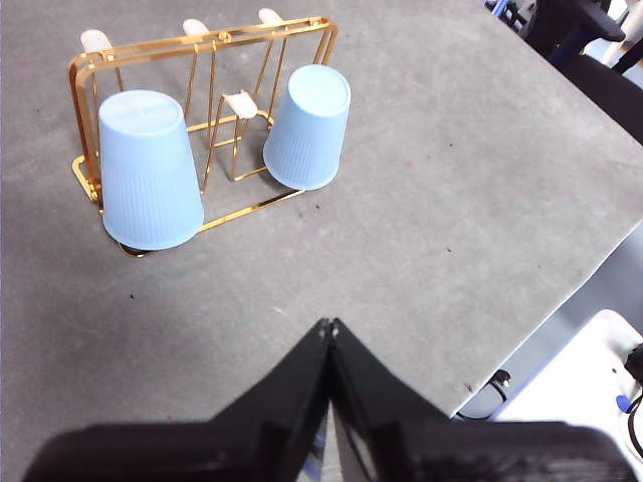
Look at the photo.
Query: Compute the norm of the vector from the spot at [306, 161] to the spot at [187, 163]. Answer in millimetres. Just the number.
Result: 136
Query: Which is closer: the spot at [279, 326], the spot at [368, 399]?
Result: spot at [368, 399]
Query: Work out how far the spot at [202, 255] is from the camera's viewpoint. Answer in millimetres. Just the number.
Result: 448
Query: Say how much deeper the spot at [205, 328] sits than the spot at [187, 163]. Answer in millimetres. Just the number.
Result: 55
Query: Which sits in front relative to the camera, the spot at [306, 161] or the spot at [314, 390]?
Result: spot at [314, 390]
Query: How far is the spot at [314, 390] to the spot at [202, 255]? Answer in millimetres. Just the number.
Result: 370
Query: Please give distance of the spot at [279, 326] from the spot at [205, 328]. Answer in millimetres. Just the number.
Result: 68
